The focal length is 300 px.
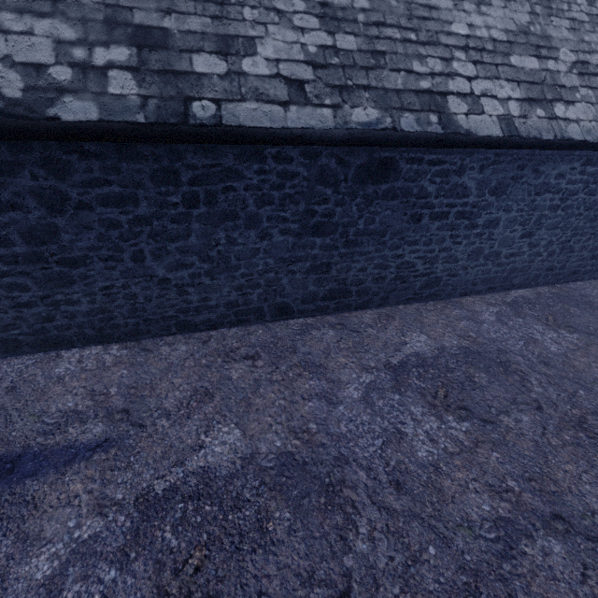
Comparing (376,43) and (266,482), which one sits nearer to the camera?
(266,482)

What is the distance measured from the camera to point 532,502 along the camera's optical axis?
9.85 ft

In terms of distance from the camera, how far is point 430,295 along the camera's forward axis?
19.0ft

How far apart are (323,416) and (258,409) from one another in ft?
2.65

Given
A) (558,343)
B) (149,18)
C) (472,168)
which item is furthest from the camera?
(558,343)

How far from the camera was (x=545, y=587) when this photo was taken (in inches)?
97.5

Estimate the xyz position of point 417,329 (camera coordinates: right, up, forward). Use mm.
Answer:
(2032, -522, 5141)

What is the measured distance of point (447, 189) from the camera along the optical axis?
4.53 metres

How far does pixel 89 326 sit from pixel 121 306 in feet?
1.87

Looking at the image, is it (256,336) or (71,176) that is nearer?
(71,176)

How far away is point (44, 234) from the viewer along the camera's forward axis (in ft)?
11.2

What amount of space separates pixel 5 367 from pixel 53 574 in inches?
113

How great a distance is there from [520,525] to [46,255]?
580cm

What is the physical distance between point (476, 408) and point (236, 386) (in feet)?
10.3

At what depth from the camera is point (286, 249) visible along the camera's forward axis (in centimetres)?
438

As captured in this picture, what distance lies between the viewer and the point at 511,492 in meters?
3.06

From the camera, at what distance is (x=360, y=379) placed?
416 cm

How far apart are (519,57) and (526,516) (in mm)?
6128

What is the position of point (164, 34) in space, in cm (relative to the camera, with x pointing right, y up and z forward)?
(-145, 287, 324)

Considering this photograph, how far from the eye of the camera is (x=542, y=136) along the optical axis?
4254 mm

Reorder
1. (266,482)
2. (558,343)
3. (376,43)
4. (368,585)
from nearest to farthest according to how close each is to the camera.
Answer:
1. (368,585)
2. (266,482)
3. (376,43)
4. (558,343)

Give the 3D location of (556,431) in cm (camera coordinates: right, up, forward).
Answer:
(316, -162, 367)

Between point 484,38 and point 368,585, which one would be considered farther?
point 484,38
